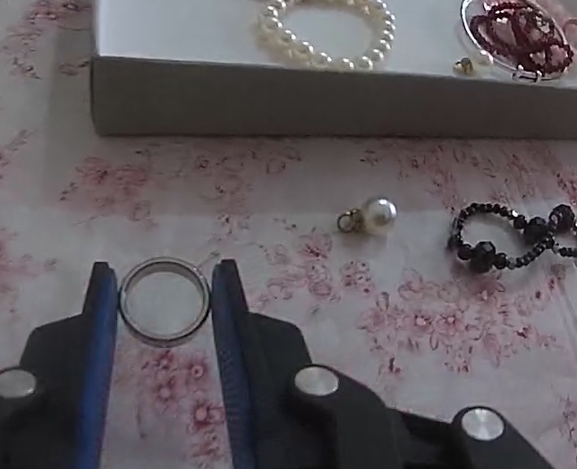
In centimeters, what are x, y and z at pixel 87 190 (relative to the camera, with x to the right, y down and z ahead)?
(-6.4, -1.3, 16.7)

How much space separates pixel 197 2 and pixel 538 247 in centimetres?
18.2

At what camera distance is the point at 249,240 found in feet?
0.567

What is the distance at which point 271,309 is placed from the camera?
162 millimetres

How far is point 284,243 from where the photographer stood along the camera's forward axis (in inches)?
6.93

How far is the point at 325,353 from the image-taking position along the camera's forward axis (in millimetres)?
158

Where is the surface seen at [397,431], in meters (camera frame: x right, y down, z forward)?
(0.017, 0.029, 0.076)

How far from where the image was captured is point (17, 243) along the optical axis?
0.151 metres

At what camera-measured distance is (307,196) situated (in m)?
0.188

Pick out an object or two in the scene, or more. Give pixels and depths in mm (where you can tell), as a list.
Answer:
- grey tray (392, 98): 191 mm
- silver ring (165, 304)
- black bead bracelet (515, 236)

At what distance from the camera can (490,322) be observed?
0.178 meters

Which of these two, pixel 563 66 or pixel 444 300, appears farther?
pixel 563 66

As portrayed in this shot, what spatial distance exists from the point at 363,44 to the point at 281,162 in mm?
89

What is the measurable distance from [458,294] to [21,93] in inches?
6.80

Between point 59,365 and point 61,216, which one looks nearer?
point 59,365

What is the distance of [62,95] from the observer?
18.6 cm

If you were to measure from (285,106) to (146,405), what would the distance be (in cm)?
10.7

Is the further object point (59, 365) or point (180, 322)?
point (180, 322)
